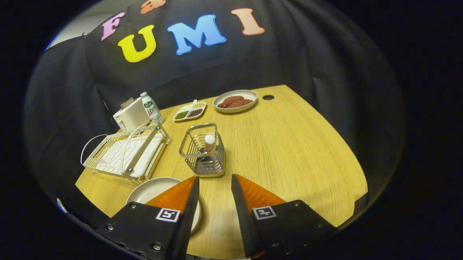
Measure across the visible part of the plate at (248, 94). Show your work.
Real size ≈ 20.4 cm
Edge pixels: (214, 106), (257, 96)
Size in the image = √((257 - 214)² + (106 - 96)²) = 44 px
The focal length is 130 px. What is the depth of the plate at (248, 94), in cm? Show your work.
Distance = focal length · real size / size in the image = 130 · 20.4 / 44 = 60.3 cm
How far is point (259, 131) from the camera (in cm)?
37.7
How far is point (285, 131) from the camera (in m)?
0.339
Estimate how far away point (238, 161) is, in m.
0.302
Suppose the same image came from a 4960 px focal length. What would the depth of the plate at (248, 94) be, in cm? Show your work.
Distance = focal length · real size / size in the image = 4960 · 20.4 / 44 = 2299.6 cm
